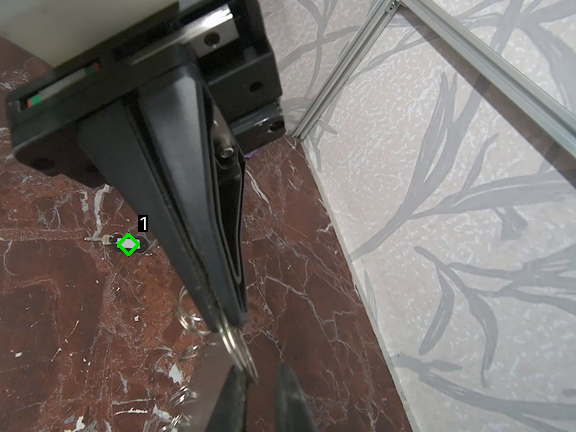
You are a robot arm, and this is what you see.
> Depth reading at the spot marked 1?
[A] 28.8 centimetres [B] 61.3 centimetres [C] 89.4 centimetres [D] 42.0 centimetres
[D]
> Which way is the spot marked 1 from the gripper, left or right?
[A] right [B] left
[B]
